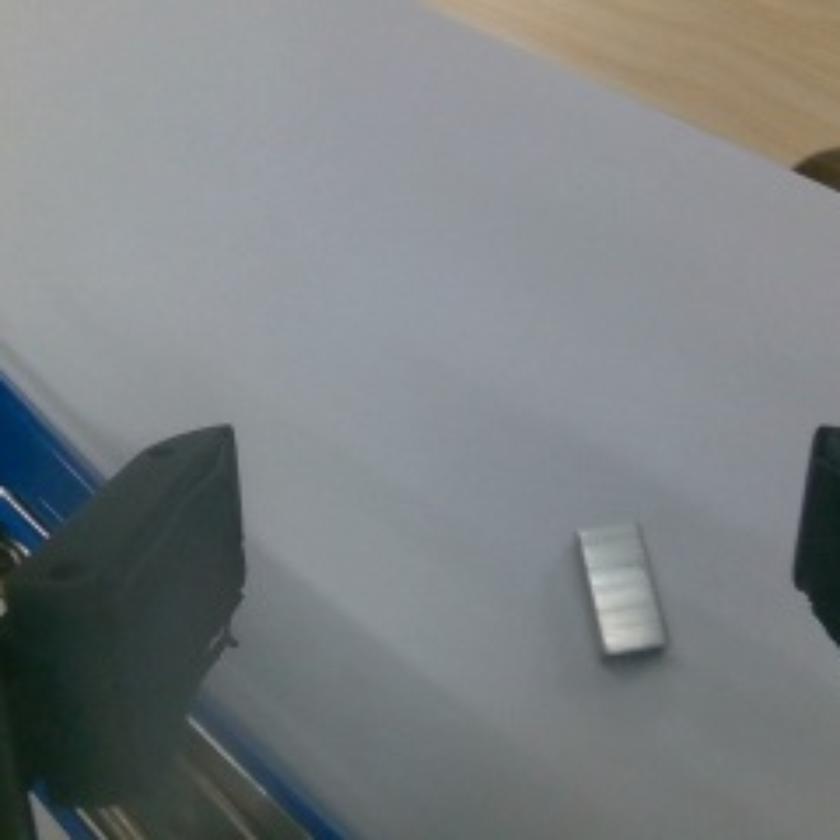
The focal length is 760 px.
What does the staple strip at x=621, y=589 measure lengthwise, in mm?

Probably 24 mm.

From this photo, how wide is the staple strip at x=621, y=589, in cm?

Around 1.3 cm across.

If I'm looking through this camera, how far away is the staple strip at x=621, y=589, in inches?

Around 5.7 in.

